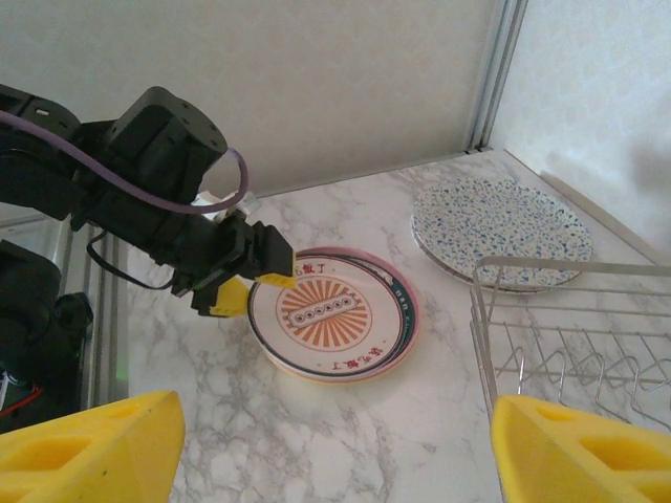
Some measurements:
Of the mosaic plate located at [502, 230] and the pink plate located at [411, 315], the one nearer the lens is the pink plate.
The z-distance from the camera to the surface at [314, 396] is 0.434 metres.
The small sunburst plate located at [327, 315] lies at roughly 0.485 metres from the camera.
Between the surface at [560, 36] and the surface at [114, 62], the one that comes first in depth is the surface at [114, 62].
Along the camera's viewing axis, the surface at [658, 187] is 0.548 metres out.
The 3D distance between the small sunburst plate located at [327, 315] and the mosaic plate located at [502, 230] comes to 0.305 metres.
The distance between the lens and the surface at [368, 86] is 0.715 metres.
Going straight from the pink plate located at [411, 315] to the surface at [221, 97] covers 0.437 metres.
